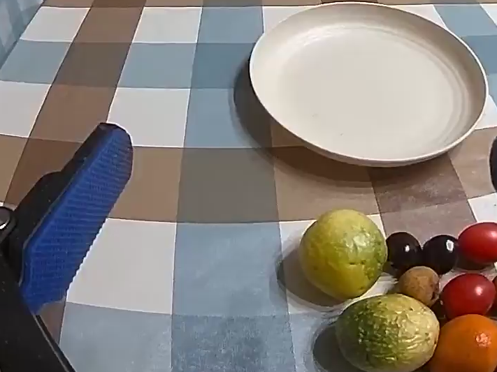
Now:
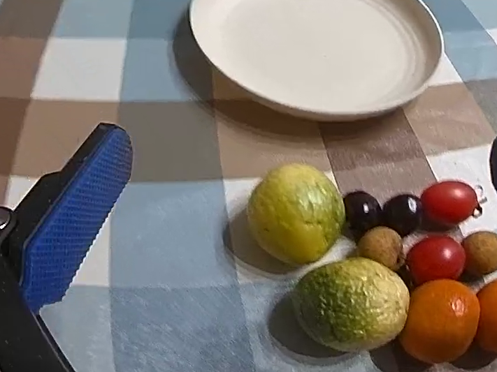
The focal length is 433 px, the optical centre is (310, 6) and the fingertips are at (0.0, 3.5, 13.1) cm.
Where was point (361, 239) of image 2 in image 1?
[401, 276]
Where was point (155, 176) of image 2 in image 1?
[216, 218]
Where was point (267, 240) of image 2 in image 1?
[316, 277]
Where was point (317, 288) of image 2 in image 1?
[356, 320]
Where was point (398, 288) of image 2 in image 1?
[429, 321]
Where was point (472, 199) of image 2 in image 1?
out of view
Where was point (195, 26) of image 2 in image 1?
[253, 77]
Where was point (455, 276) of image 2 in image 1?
[484, 311]
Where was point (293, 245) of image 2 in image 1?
[339, 282]
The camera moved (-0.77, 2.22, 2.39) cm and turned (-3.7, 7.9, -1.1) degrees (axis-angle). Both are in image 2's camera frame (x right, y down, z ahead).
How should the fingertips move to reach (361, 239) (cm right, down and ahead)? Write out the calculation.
In image 1: (401, 276)
Lens distortion: too large to triangulate
Depth by eye ≈ 22.8 cm
Right of the camera ≈ 3.0 cm
Down from the camera ≈ 13.8 cm
Offset = (right, down, depth) - fingertips = (3.0, 13.8, 22.8) - (0.0, 3.5, 13.1) = (3.0, 10.3, 9.7) cm
Between the fingers? no
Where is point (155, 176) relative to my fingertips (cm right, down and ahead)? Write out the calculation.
In image 1: (216, 218)
Lens distortion: too large to triangulate
Depth by eye ≈ 25.2 cm
Right of the camera ≈ -10.1 cm
Down from the camera ≈ 11.1 cm
Offset = (right, down, depth) - fingertips = (-10.1, 11.1, 25.2) - (0.0, 3.5, 13.1) = (-10.1, 7.6, 12.1) cm
Between the fingers? no
